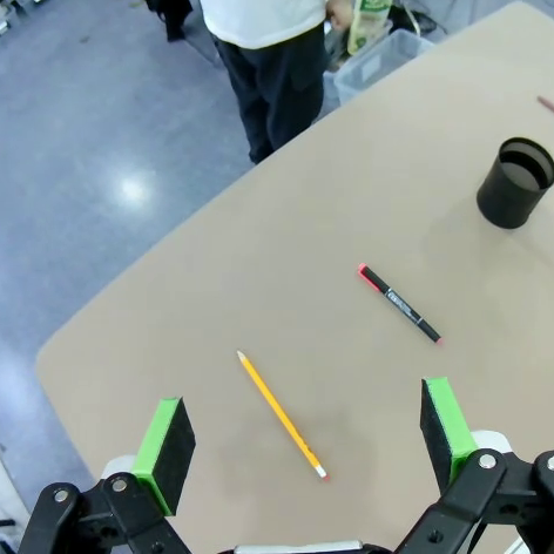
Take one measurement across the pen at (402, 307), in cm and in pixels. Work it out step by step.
Actual size ≈ 13.6 cm
Edges: (359, 267), (441, 342)
Apparent size = √((441 - 359)² + (342 - 267)²) = 111 px
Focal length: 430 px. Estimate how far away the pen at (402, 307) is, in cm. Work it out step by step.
Depth = focal length · actual size / apparent size = 430 · 13.6 / 111 = 52.7 cm
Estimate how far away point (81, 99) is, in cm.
202.0
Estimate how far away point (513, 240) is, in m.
0.531
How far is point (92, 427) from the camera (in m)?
0.489
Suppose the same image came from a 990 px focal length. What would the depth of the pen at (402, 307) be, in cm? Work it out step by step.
Depth = focal length · actual size / apparent size = 990 · 13.6 / 111 = 121.3 cm
